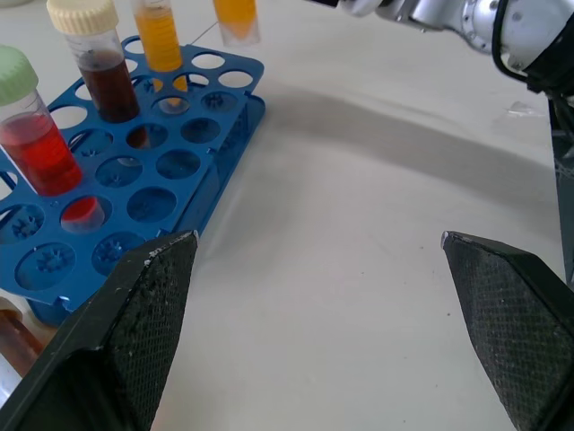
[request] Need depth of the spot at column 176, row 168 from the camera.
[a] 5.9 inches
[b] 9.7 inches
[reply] [b] 9.7 inches
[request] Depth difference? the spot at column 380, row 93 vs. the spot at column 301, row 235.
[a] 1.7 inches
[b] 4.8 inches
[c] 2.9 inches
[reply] [b] 4.8 inches
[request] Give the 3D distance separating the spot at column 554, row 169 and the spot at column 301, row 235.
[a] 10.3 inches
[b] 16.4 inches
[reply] [a] 10.3 inches
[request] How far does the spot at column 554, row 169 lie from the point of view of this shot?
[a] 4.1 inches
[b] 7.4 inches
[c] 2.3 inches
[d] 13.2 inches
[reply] [d] 13.2 inches
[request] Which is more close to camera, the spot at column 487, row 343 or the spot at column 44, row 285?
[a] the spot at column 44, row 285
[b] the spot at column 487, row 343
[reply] [b] the spot at column 487, row 343
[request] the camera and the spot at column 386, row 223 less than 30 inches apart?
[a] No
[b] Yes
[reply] [b] Yes
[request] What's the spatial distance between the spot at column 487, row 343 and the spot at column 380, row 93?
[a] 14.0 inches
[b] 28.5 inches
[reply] [a] 14.0 inches
